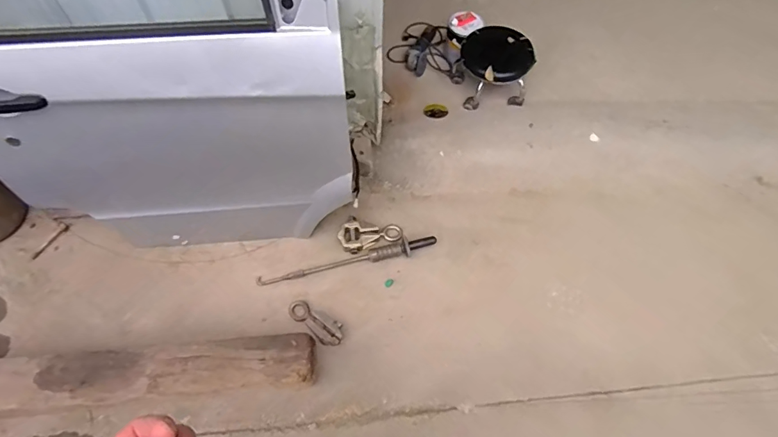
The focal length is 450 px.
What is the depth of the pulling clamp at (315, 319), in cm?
137.9
